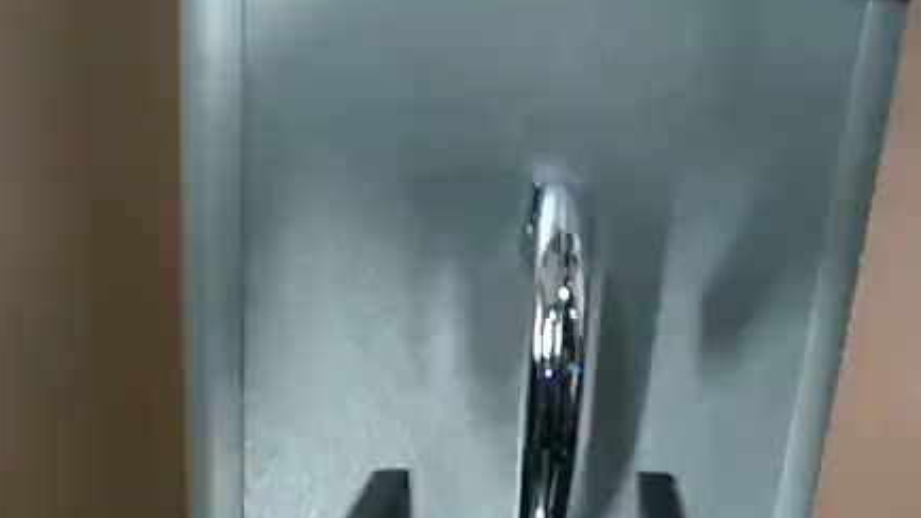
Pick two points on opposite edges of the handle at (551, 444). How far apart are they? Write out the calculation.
Real size: about 1.2 cm
Edge pixels: (520, 442), (584, 447)
Size in the image = sqrt((584 - 520)^2 + (447 - 442)^2) = 64 px
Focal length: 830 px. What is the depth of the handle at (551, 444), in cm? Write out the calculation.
Depth = focal length * real size / size in the image = 830 * 1.2 / 64 = 15.6 cm
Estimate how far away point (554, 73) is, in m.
0.163
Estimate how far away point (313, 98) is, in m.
0.159
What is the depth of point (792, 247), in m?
0.178
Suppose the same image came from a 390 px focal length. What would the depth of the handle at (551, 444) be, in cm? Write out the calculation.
Depth = focal length * real size / size in the image = 390 * 1.2 / 64 = 7.3 cm
